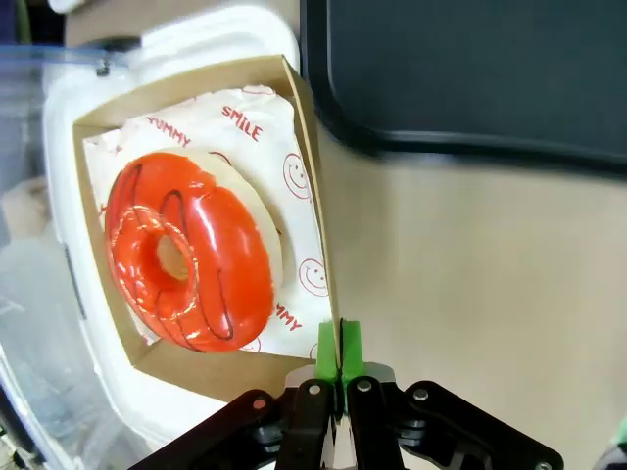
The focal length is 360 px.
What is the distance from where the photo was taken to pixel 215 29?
0.207 m

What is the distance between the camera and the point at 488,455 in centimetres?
6.8

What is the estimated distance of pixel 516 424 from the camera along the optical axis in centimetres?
23.4

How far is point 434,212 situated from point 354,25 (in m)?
0.132

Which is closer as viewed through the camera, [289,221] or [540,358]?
[289,221]

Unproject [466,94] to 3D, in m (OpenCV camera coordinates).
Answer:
(0.093, -0.089, 0.190)

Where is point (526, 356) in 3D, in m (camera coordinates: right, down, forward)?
(0.156, 0.085, 0.218)

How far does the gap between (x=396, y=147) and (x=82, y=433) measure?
46.9cm

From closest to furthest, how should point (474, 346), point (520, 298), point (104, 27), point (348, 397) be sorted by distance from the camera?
point (348, 397) → point (520, 298) → point (474, 346) → point (104, 27)

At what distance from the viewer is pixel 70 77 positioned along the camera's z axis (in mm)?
266

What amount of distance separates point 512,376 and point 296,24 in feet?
0.977

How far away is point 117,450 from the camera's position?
1.242 feet

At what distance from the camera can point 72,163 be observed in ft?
1.046

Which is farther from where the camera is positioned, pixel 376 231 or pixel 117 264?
pixel 376 231

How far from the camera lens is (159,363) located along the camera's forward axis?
0.589 ft

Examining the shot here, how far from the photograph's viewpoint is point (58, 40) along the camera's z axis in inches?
11.60

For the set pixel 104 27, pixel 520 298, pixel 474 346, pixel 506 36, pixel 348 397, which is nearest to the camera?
pixel 348 397

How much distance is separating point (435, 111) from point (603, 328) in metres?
0.198

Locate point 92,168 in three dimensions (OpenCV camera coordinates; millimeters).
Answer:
(-109, -35, 150)

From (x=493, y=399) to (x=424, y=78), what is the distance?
0.240m

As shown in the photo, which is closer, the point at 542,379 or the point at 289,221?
the point at 289,221

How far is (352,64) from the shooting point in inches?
8.18

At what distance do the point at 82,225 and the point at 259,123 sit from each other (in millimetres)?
324
